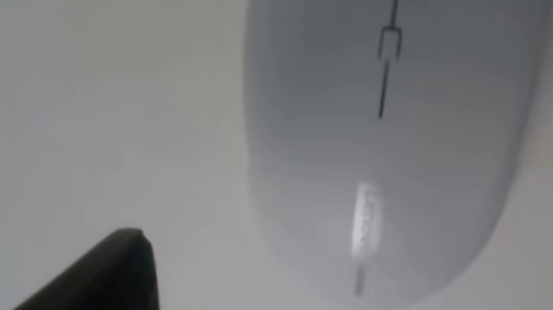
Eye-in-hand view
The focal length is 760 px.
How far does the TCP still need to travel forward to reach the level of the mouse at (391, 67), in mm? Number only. 37
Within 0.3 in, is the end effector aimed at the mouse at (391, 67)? No
